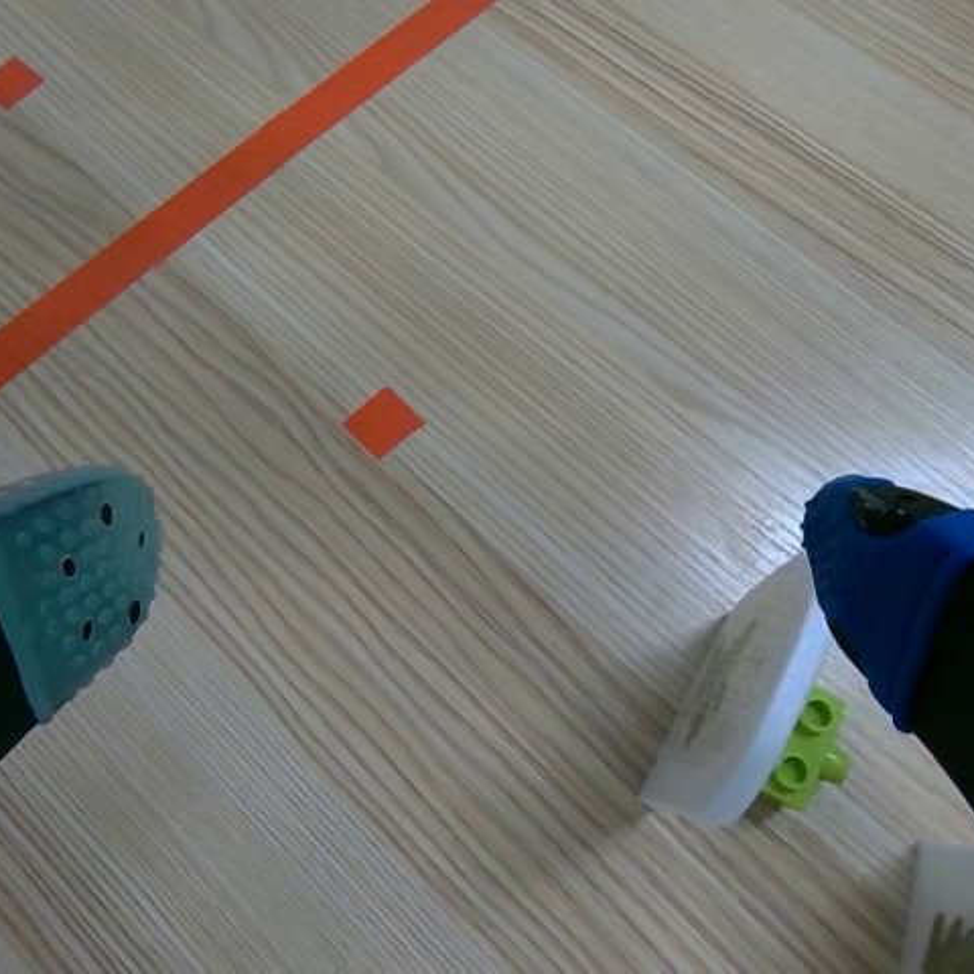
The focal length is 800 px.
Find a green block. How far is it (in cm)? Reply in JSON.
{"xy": [812, 759], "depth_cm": 21.3}
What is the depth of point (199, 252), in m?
0.286
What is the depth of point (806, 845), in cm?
22.2
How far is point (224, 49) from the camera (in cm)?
31.8
